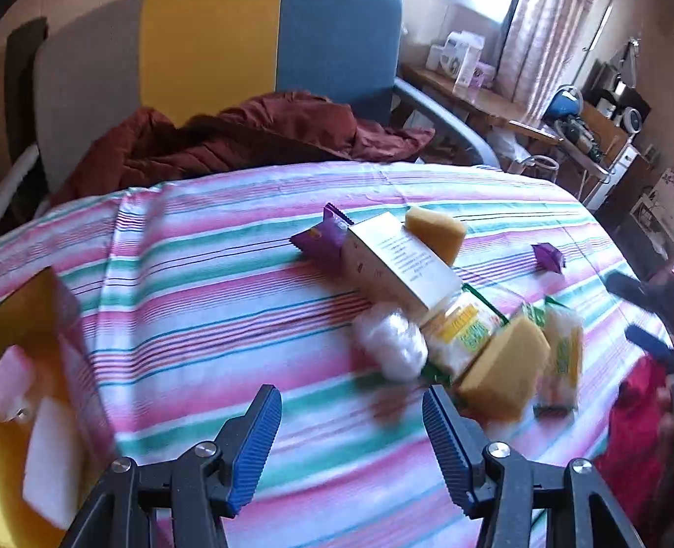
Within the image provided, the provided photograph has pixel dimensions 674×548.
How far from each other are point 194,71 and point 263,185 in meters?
0.581

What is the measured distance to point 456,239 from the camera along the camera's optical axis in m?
0.250

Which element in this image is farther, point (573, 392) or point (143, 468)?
point (573, 392)

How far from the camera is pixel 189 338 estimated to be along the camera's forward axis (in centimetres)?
21.5

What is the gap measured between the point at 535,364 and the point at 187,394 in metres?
0.265

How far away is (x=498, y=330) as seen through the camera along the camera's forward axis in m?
0.243

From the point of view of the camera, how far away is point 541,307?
11.93 inches

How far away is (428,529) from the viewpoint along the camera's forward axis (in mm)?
145

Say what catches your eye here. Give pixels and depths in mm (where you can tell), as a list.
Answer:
- white box (397,266): 230 mm
- yellow sponge (506,370): 190 mm
- purple packet (324,237): 273 mm
- pink roller (7,384)
- white block (51,463)
- white fluffy ball (393,345): 203 mm

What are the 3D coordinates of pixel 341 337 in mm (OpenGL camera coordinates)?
(3, -51, -239)

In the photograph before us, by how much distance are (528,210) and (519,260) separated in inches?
6.19

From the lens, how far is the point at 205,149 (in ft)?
1.326

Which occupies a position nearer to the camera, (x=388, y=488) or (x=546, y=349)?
(x=388, y=488)

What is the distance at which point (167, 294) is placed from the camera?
0.776ft

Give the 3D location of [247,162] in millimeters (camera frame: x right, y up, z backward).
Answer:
(-137, 173, -430)

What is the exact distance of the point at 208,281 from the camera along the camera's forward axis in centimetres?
25.2

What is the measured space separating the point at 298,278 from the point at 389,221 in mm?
95

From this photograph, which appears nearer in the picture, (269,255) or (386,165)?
(269,255)
